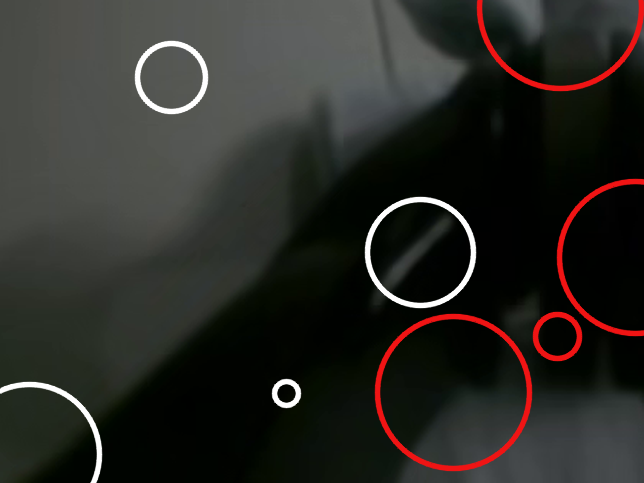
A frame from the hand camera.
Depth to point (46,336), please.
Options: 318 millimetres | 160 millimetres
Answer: 160 millimetres
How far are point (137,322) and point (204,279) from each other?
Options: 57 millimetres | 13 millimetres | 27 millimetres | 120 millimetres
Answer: 13 millimetres
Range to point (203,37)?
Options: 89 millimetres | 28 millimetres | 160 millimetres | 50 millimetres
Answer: 160 millimetres
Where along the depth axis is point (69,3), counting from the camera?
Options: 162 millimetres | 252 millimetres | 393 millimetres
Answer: 162 millimetres
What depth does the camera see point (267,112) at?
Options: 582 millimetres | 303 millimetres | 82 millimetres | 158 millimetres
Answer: 158 millimetres
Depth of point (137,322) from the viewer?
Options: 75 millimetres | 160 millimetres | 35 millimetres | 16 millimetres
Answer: 160 millimetres
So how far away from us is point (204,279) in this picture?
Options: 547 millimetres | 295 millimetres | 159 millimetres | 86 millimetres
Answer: 159 millimetres
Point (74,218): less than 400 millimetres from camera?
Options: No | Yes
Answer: Yes
